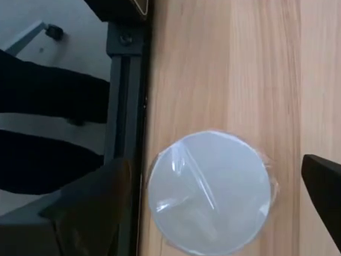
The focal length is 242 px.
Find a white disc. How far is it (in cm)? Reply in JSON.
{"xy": [209, 193], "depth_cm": 8.2}
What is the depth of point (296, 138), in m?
0.149
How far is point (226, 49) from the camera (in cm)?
15.7
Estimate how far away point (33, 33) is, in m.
0.762
